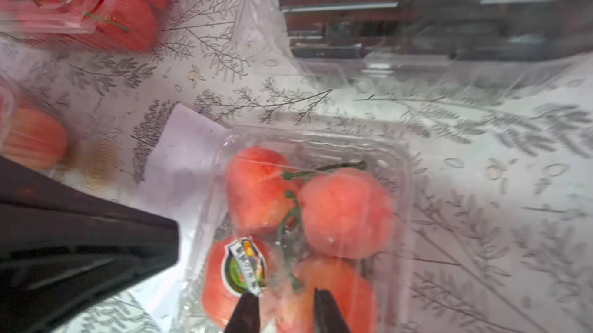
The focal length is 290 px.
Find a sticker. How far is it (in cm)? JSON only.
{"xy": [243, 270], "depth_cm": 12.4}
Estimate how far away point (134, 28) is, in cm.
21.7
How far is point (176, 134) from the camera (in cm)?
20.8
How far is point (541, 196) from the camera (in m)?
0.132
